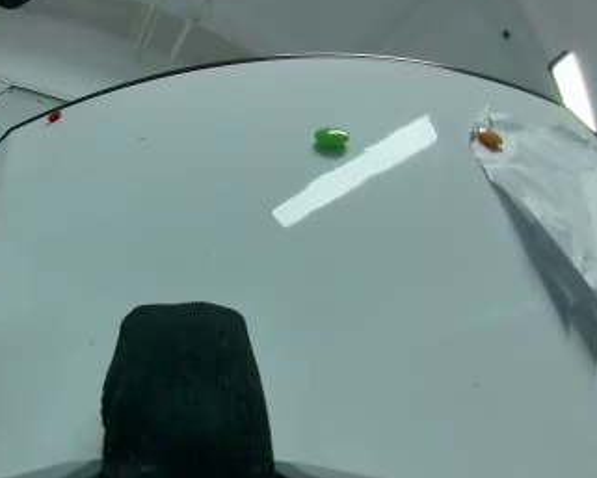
The surface at [252, 257] — depth? -> 17.4 cm
Work out which of the surface at [287, 291] and the surface at [291, 391] is closer to the camera. -> the surface at [291, 391]
What's the range from the camera to the surface at [56, 255]? -> 16.9 cm
How far does the camera sit from the surface at [398, 365]? -> 13.5 cm
